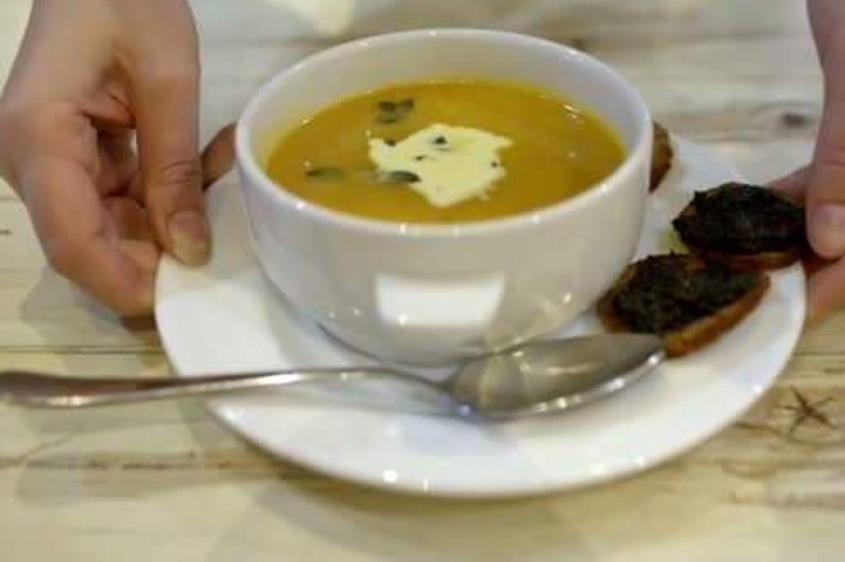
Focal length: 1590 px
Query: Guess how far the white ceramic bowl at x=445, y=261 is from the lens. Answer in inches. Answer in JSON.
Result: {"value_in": 17.3}
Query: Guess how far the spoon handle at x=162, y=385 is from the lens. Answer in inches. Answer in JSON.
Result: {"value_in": 17.6}
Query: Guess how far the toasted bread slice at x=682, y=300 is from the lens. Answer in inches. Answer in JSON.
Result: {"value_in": 18.7}
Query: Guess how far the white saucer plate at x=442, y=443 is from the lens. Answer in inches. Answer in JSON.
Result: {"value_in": 17.2}
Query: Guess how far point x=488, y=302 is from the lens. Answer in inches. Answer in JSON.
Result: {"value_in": 17.6}
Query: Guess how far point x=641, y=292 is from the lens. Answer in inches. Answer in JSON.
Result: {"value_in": 19.0}
